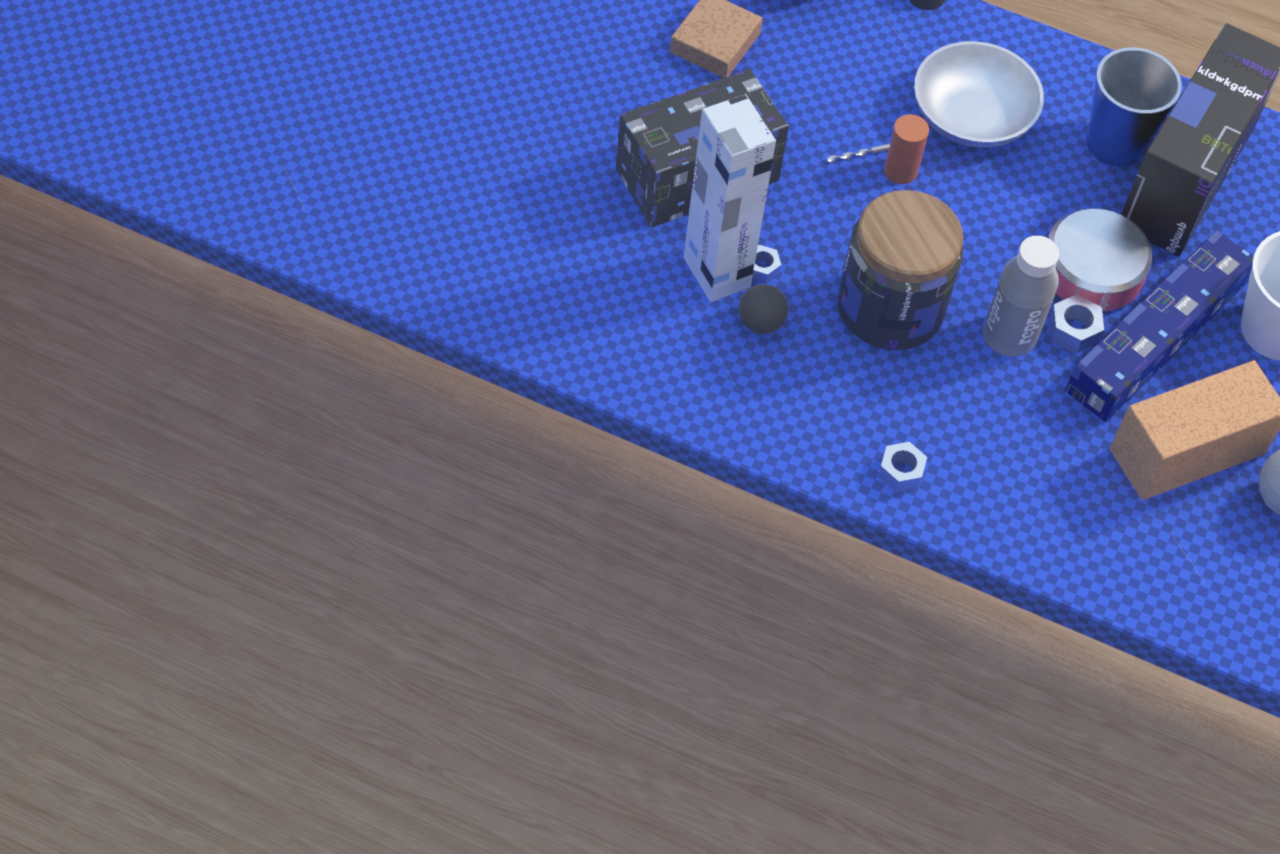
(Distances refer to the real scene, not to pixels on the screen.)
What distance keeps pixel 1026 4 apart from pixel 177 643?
4.379ft

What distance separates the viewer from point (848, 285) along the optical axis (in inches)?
68.10

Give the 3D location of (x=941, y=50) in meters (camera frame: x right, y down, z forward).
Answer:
(0.259, -0.323, 1.889)

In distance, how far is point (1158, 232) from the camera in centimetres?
181.7

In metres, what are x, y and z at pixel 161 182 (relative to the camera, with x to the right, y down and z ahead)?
(-0.393, -0.201, 1.807)

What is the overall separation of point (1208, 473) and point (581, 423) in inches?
34.41

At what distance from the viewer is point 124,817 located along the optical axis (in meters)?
2.156

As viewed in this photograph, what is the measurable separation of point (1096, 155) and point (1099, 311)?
0.573 ft

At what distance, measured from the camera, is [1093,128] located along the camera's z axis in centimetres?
185.3

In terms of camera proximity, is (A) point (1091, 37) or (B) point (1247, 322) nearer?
(B) point (1247, 322)

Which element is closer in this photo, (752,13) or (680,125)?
(680,125)

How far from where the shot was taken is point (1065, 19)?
2.776 m

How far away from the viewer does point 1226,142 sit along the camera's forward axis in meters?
1.763

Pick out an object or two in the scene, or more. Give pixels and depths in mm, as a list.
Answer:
- nut [770,259]: 1793 mm
- box [1160,326]: 1742 mm

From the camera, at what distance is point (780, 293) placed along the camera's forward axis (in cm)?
174.1

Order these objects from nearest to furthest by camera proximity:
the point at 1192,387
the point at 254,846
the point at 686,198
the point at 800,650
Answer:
the point at 1192,387 < the point at 686,198 < the point at 254,846 < the point at 800,650

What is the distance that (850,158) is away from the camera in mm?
1861

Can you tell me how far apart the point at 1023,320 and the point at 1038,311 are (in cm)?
1.5
